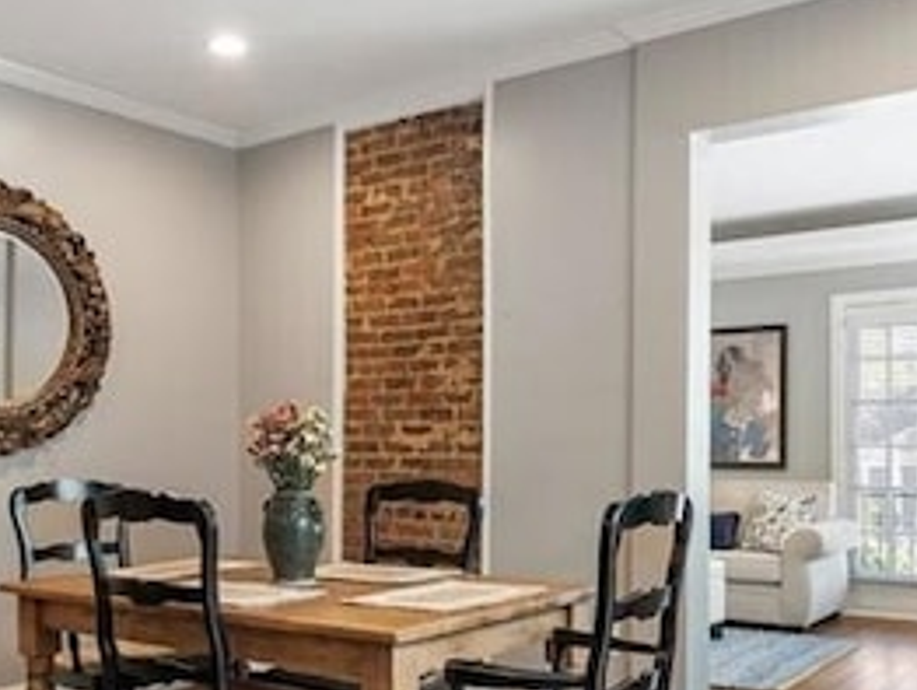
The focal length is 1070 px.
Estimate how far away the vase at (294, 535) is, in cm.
291.2
